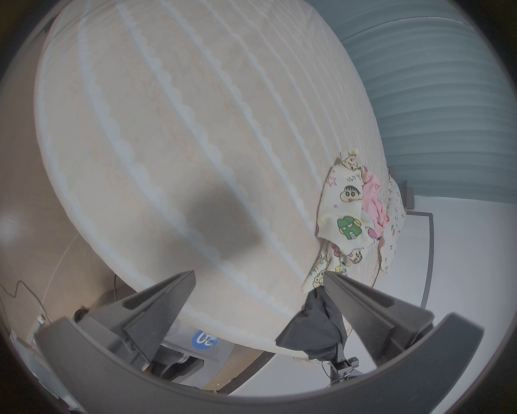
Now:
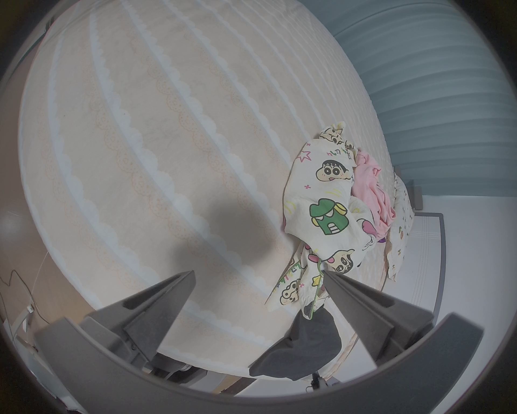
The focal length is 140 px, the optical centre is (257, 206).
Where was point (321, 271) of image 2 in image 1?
[341, 262]
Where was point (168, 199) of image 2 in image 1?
[256, 221]
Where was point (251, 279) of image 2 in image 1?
[296, 270]
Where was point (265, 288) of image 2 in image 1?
[303, 276]
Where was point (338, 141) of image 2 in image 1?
[353, 169]
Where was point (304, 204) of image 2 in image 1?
[333, 219]
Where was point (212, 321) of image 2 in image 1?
[272, 304]
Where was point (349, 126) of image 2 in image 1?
[357, 143]
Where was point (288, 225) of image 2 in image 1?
[321, 232]
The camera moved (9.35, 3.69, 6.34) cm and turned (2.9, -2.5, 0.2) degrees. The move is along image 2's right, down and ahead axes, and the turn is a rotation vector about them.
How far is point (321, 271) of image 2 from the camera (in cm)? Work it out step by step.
Match in image 1: (341, 262)
Lens distortion: too large to triangulate
Estimated depth: about 16.9 cm
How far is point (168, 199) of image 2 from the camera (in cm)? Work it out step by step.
Match in image 1: (256, 221)
Lens distortion: too large to triangulate
Estimated depth: about 12.3 cm
